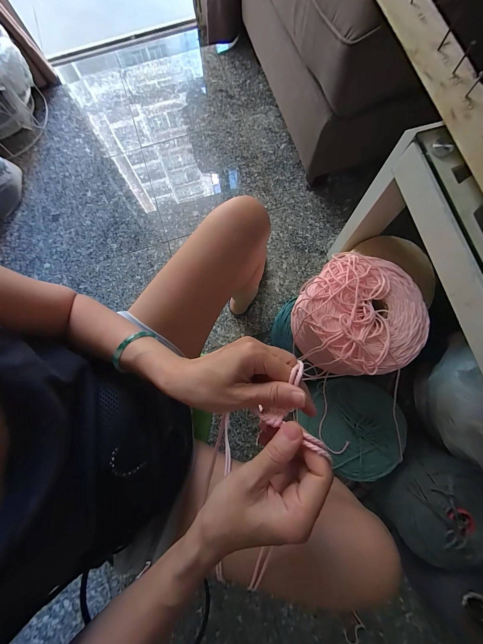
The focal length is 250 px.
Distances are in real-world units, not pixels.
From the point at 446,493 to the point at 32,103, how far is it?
1649 millimetres

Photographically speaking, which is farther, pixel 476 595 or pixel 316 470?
pixel 476 595

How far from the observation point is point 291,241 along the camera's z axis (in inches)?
32.59

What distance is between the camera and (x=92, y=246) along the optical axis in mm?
837

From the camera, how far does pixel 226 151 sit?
89.6 cm

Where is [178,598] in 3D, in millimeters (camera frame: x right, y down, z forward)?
(-48, 211, 188)

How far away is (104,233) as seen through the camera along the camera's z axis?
0.844 metres

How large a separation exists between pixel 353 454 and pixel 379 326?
0.966 ft

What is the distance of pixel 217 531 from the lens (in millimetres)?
181

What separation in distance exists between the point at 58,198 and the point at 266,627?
1433 mm

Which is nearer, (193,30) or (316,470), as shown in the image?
(316,470)

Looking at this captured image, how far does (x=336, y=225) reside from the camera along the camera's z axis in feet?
2.718

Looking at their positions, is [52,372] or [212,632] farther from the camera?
[212,632]

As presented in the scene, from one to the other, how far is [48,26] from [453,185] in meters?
1.740

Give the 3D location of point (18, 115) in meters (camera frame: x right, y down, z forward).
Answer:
(-0.760, -0.703, 0.841)

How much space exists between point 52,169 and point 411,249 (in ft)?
3.932

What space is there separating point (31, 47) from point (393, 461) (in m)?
1.599

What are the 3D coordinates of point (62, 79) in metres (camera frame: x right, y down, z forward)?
(-0.703, -0.950, 0.968)

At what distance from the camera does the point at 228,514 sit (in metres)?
0.182

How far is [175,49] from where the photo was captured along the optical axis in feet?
3.299

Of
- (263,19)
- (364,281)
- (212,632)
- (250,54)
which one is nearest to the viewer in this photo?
(364,281)

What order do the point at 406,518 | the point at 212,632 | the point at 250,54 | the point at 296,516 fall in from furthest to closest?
the point at 250,54 > the point at 212,632 > the point at 406,518 > the point at 296,516

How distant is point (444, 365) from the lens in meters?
0.623
